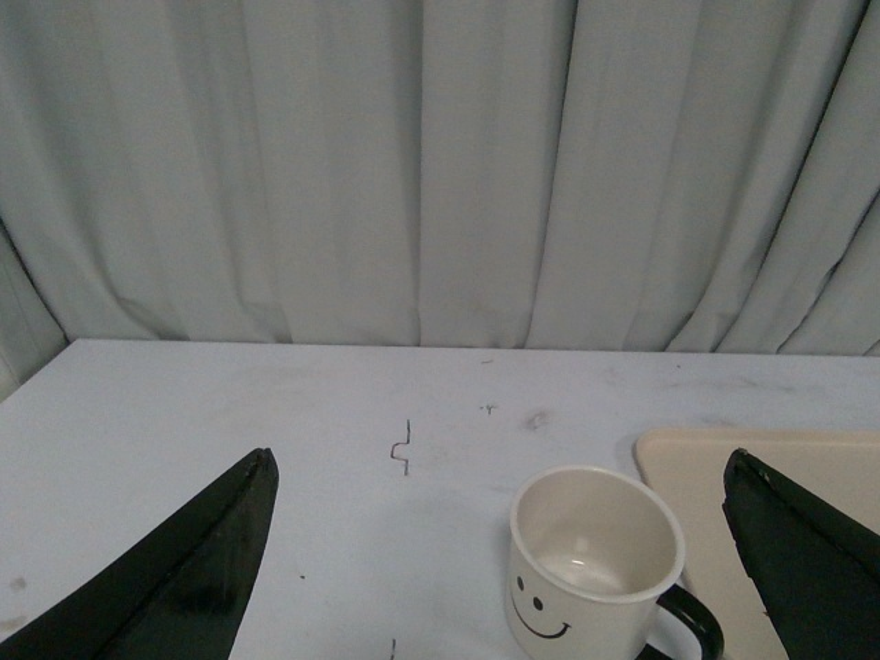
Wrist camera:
Which side of the mug is its near side to the gripper, left or right, as the camera sees it? Left
Sweeping your eyes across from the left edge, would the handle be seen before or after the midpoint? After
